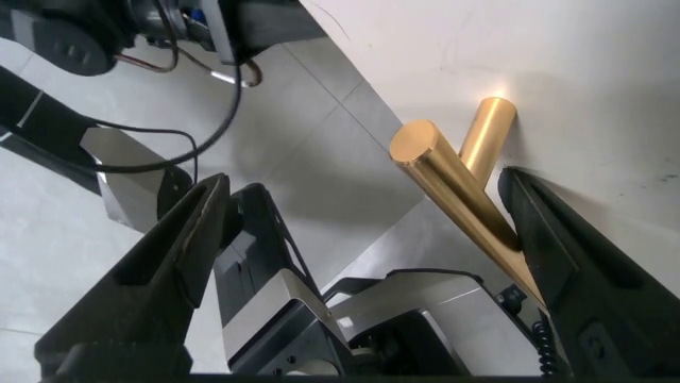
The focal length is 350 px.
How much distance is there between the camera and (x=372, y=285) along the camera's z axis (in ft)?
2.869

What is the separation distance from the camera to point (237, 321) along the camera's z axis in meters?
0.594

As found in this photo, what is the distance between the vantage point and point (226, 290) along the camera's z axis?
2.239ft

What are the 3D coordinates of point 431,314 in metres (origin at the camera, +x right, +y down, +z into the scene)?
(0.199, 0.268, 0.761)

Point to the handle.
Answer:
[457,182]

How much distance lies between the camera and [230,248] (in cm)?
73.1

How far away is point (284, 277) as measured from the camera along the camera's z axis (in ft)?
1.928

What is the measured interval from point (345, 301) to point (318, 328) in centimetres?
34.8

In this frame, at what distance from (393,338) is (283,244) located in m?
0.310

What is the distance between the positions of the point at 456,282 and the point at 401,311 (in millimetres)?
143

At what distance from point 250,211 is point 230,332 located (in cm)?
26.0

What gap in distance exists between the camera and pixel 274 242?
68.8 centimetres

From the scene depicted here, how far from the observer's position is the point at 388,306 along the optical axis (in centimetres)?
78.7

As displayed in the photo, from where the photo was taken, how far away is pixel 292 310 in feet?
1.762

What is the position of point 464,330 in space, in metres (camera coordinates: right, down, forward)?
(0.254, 0.284, 0.714)
